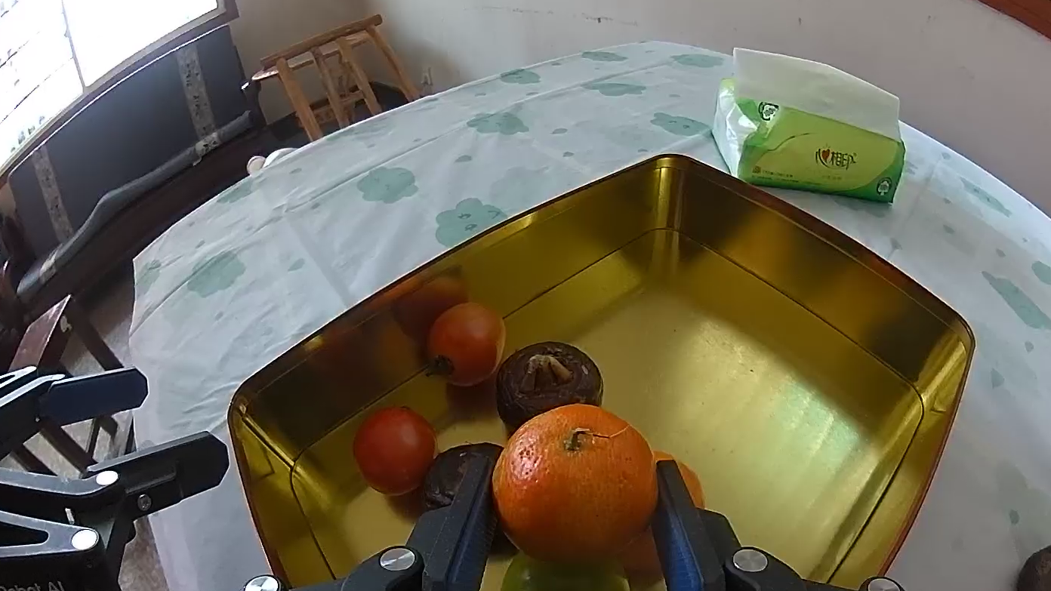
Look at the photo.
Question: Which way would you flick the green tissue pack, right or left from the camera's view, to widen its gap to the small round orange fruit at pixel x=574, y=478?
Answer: Right.

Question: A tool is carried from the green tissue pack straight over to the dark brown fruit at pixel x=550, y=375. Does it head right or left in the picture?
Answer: Left.

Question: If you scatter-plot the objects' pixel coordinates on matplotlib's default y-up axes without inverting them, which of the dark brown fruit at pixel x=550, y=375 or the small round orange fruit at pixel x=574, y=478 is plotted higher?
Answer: The small round orange fruit.

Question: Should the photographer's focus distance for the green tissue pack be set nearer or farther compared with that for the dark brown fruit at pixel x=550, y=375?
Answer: Farther.

